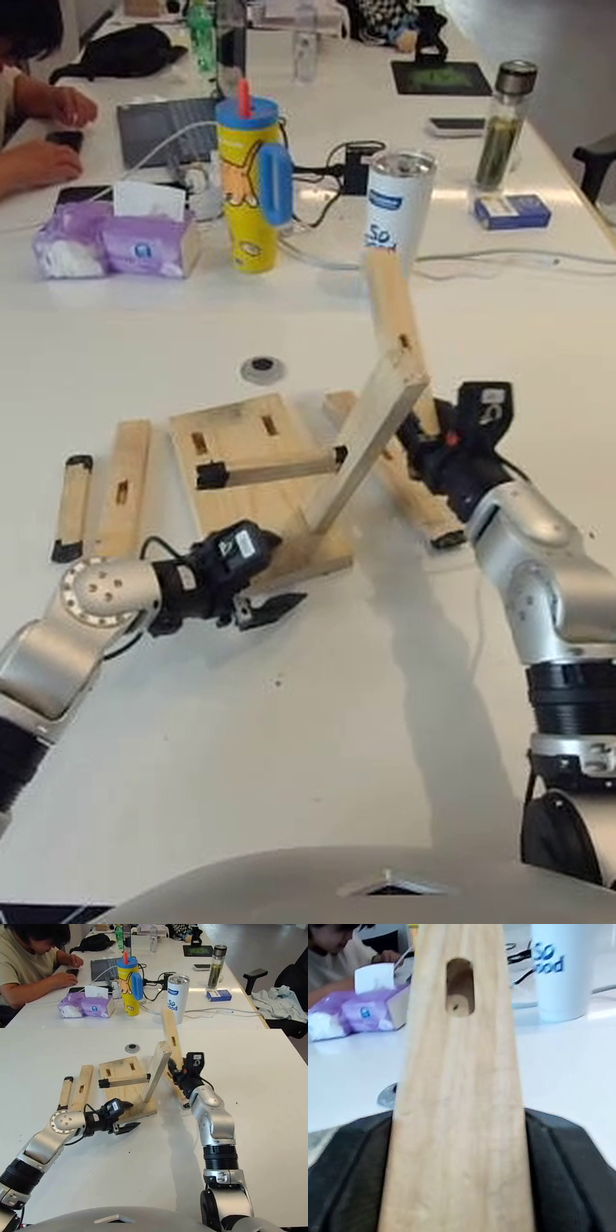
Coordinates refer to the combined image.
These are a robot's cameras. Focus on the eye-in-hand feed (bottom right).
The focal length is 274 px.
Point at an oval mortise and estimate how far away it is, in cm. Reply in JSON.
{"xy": [460, 1014], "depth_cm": 10.6}
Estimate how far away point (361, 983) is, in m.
0.54
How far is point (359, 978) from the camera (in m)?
0.55
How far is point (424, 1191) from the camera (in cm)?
7.5
